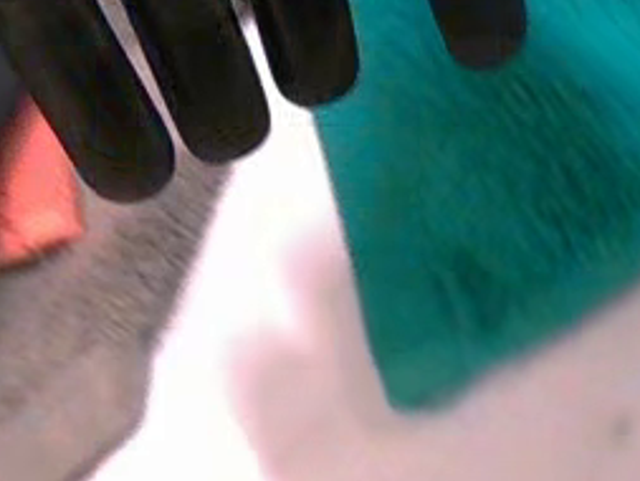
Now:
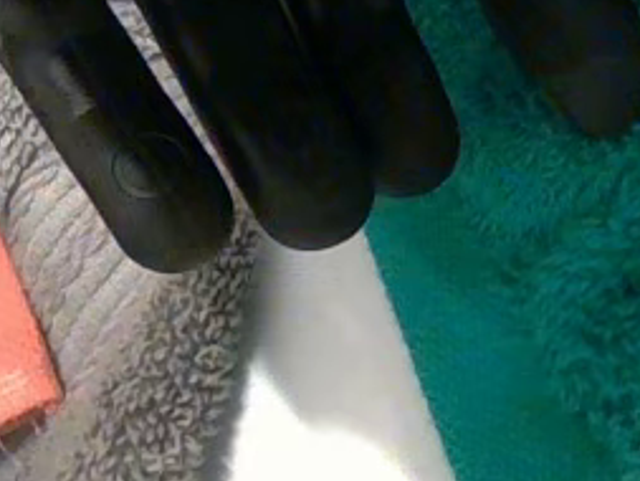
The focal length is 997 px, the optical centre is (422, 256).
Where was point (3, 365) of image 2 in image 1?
[46, 206]
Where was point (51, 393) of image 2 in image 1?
[76, 229]
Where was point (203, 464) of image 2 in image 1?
[171, 278]
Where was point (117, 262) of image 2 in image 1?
hidden
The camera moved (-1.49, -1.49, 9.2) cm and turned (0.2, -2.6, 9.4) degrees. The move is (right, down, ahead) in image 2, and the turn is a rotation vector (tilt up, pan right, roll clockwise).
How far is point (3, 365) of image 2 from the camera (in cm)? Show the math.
Same point in image 1: (46, 206)
Lens distortion: small
With the camera's turn undone = (46, 206) rotated by (-0.2, 2.6, -9.4) degrees = (94, 268)
Parallax in y = 268 - 365 = -97 px
Pixels from centre = 268 - 256 = 12 px
Depth = (focal length * move down - pixels from centre * move ahead) / parallax = (997 * (-1.49) - 12 * 9.2) / (-97) = (-1485.53 - 110.4) / (-97) = -1595.93 / (-97) = 16.5 cm
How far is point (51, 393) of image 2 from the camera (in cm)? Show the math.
Same point in image 1: (76, 229)
Lens distortion: small
With the camera's turn undone = (76, 229) rotated by (-0.2, 2.6, -9.4) degrees = (126, 285)
Parallax in y = 285 - 393 = -108 px
Pixels from centre = 285 - 256 = 29 px
Depth = (focal length * move down - pixels from centre * move ahead) / parallax = (997 * (-1.49) - 29 * 9.2) / (-108) = (-1485.53 - 266.8) / (-108) = -1752.33 / (-108) = 16.2 cm
